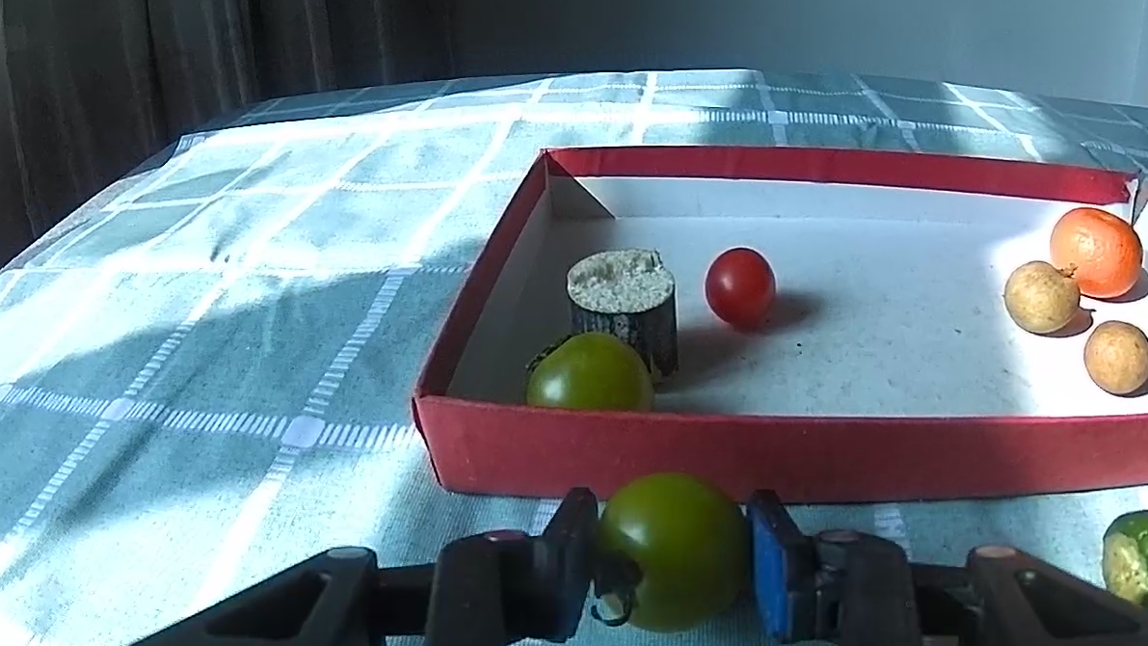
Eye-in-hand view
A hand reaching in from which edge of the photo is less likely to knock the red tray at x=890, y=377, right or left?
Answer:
Left.
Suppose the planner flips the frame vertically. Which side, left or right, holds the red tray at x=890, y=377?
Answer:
Right.
